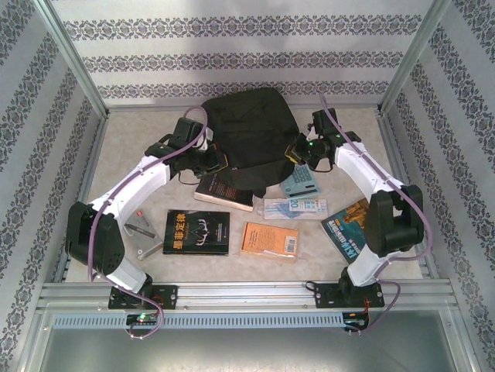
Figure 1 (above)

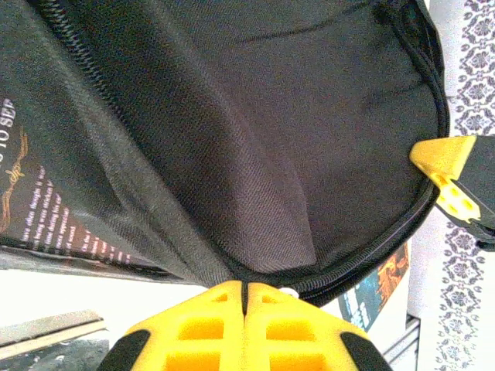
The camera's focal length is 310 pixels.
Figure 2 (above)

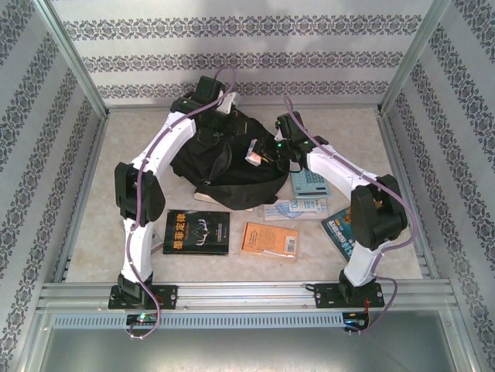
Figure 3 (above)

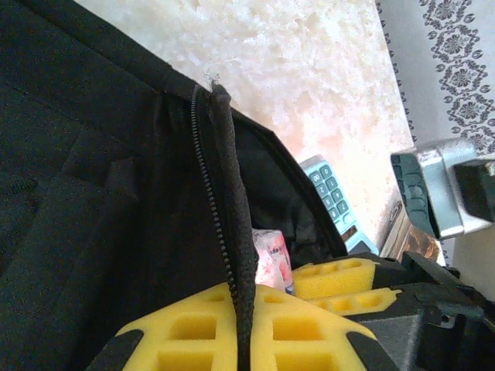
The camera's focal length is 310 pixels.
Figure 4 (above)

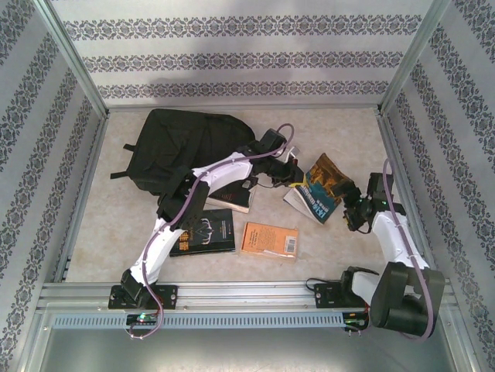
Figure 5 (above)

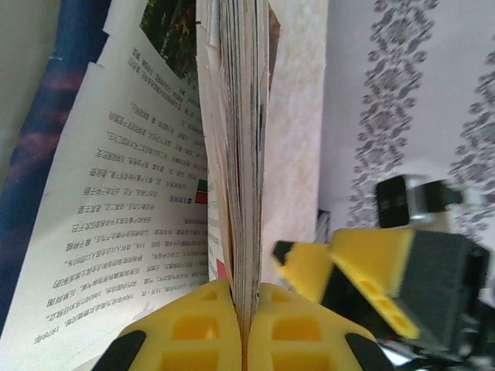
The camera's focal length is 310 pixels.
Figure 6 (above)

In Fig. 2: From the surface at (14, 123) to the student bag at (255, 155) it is 16.1 centimetres.
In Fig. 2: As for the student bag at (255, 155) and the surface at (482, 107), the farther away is the surface at (482, 107).
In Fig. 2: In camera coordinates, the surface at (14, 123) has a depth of 18.5 centimetres.
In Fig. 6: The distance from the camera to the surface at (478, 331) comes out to 19.7 centimetres.
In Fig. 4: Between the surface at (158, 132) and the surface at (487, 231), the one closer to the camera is the surface at (487, 231).
